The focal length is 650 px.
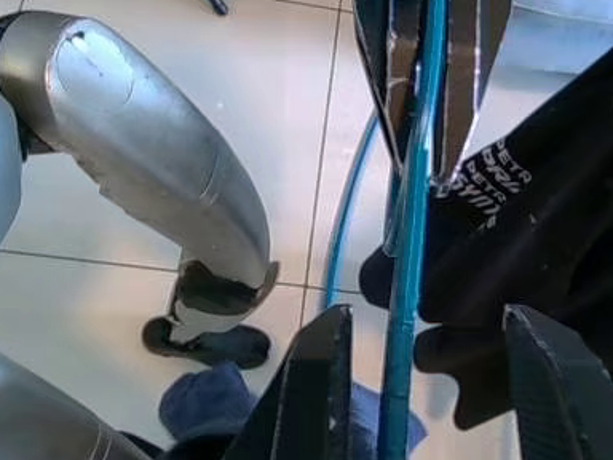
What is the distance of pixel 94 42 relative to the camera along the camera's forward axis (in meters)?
0.385

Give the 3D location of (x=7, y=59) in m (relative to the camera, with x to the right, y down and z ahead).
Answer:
(-0.162, -0.093, 0.370)

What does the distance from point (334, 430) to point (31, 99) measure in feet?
1.129

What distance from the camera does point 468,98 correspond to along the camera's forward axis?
0.117m

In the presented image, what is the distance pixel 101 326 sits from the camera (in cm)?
86.1

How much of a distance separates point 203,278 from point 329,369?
48.8 cm

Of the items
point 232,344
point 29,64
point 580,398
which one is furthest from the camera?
point 232,344

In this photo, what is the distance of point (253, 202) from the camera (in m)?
0.507

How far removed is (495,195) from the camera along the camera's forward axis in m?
0.430

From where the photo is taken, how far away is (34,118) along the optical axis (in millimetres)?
376

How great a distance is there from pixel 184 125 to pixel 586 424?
0.382 meters

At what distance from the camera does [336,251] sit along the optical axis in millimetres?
926

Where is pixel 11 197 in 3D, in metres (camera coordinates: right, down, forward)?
(-0.157, -0.017, 0.362)

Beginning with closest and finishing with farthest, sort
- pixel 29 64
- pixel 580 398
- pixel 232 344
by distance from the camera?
pixel 580 398 → pixel 29 64 → pixel 232 344

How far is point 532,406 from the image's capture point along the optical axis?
3.39 inches

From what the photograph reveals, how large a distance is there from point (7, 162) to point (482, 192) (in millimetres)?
290

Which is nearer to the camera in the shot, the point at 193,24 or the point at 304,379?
the point at 304,379

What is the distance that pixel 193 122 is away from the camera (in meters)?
0.435

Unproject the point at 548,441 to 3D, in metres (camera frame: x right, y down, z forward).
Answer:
(0.031, 0.027, 0.078)

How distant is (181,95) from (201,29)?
64.5 centimetres

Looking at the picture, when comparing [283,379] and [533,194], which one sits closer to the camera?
[283,379]

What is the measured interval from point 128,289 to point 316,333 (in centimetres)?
80.0
